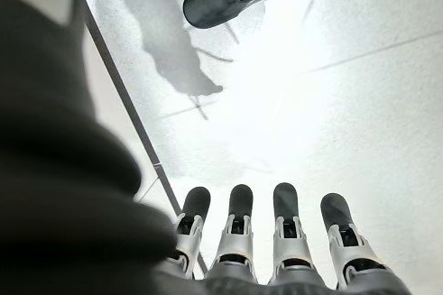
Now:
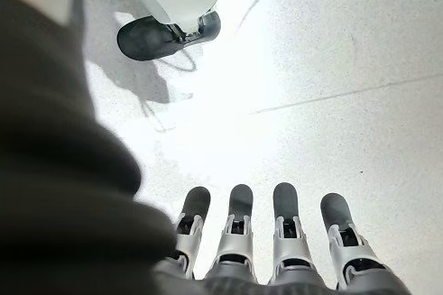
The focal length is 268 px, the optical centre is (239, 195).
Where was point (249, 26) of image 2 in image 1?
out of view
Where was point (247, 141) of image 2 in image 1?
[313, 100]
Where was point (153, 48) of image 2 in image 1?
[217, 12]
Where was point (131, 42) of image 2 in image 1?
[196, 10]
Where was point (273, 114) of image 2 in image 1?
[341, 68]
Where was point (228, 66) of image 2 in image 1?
[292, 21]
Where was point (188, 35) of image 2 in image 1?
out of view
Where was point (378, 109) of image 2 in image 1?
out of view
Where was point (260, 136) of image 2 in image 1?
[326, 94]
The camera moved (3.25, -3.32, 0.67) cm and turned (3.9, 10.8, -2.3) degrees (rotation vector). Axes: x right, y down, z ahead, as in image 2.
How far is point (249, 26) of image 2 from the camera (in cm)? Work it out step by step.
In image 1: out of view, so can't triangulate
Depth by eye ≈ 49.3 cm
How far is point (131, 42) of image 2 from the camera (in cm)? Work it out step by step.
In image 1: (196, 10)
Lens distortion: small
Corrected for the turn = (196, 10) rotated by (-3.9, -10.8, 2.3) degrees = (152, 26)
Parallax in x = 152 - 131 = 21 px
Pixels from centre = 152 - 239 = -87 px
Depth = (focal length * move right - pixels from centre * move ahead) / parallax = (268 * 3.25 - (-87) * 0.67) / 21 = (871 - (-58.29)) / 21 = 929.29 / 21 = 44.3 cm
